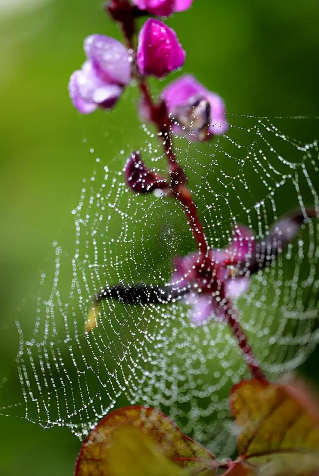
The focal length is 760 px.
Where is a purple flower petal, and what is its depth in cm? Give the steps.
Pixel: (187, 95)
Opposite edges: (170, 83), (227, 128)
Span in the image = sqrt((227 - 170)^2 + (128 - 83)^2) = 73 px
Physical span: about 1.9 cm
Depth = focal length * physical span / span in the image = 760 * 1.9 / 73 = 19.8 cm
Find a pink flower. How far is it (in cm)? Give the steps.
Pixel: (215, 276)
Opposite edges: (189, 304), (253, 236)
Span in the image = sqrt((253 - 189)^2 + (304 - 236)^2) = 93 px
Physical span: about 2.6 cm
Depth = focal length * physical span / span in the image = 760 * 2.6 / 93 = 21.2 cm
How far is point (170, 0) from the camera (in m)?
0.182
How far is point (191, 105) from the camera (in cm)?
19.2
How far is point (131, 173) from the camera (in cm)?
18.6
